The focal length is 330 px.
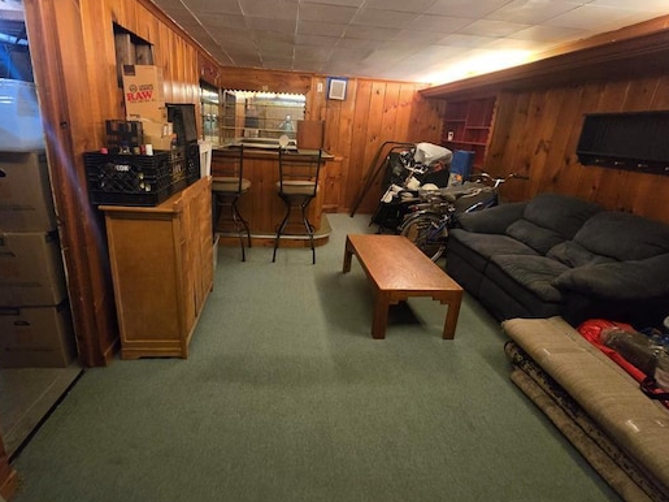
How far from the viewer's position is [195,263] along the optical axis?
2100 mm

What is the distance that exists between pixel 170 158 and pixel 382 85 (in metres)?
4.56

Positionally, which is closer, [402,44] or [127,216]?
[127,216]

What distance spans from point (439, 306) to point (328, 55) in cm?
314

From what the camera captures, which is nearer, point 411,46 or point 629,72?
point 629,72

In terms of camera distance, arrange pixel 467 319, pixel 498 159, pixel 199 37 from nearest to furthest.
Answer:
pixel 467 319 → pixel 199 37 → pixel 498 159

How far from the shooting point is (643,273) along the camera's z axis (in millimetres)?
2188

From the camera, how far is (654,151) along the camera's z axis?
266cm

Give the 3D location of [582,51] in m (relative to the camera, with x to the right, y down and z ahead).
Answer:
(1.80, -1.48, 2.54)

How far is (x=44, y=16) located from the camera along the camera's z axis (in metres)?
1.26

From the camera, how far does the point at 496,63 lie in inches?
156

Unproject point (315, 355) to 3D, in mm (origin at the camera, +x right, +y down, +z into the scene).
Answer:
(-142, 663, 2114)

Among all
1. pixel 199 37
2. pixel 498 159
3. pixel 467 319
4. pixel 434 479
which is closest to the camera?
pixel 434 479

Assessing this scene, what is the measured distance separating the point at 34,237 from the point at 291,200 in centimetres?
230

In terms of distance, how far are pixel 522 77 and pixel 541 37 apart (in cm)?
41

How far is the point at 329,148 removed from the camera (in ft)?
18.2

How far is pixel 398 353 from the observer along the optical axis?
225 cm

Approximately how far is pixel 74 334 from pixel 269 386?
1.16 metres

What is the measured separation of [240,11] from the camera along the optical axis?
2.48 m

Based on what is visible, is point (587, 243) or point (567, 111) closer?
point (587, 243)

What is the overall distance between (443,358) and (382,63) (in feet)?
11.9

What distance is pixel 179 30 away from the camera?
9.63 ft

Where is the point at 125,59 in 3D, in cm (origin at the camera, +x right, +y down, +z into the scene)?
(-138, -126, 197)
